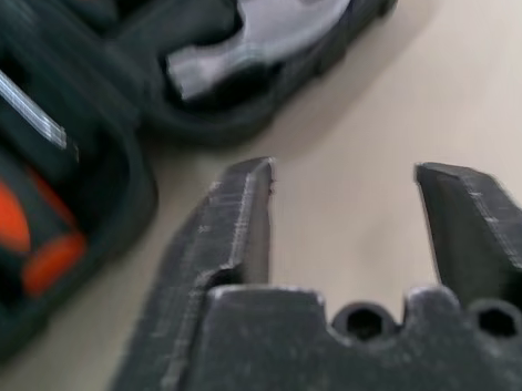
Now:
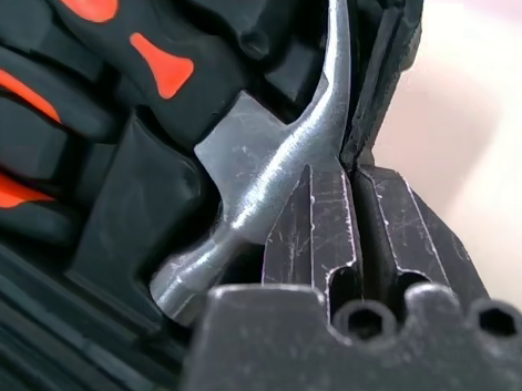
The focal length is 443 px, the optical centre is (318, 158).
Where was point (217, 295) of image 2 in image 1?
on the gripper
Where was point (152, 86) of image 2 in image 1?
moved
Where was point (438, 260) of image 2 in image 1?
on the gripper
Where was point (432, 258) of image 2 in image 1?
on the gripper
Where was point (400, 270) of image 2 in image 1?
on the gripper
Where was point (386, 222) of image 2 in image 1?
on the gripper
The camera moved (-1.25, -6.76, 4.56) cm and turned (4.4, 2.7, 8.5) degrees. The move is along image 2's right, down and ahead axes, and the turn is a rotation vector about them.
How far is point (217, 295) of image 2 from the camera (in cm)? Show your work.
In image 1: it moves with the camera, so can't triangulate
Estimated depth ≈ 4.5 cm
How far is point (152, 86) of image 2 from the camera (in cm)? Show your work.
In image 1: it moved, so can't triangulate
Estimated depth ≈ 9.9 cm
